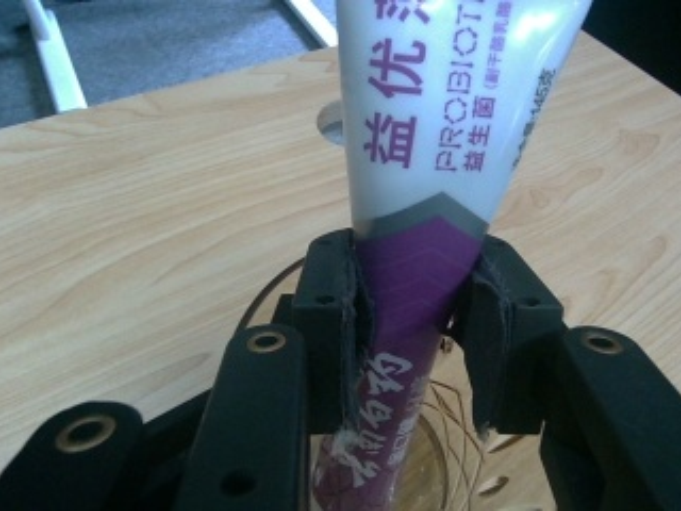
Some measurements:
When the point at (513, 113) and the point at (611, 101) are compared by camera distance, the farther is the point at (611, 101).
Seen from the camera, the point at (658, 350) lies at a depth of 8.6 inches.
From the look of it, the point at (371, 45) is 2.8 inches from the camera.
From where the picture was taken, the point at (235, 79) is about 12.7 inches away.
The range from the camera to the point at (343, 258) is 3.6 inches.
The distance from the camera to the point at (458, 126) is 3.0 inches.
The distance from the point at (343, 258) to the point at (658, 350) is 8.1 inches.
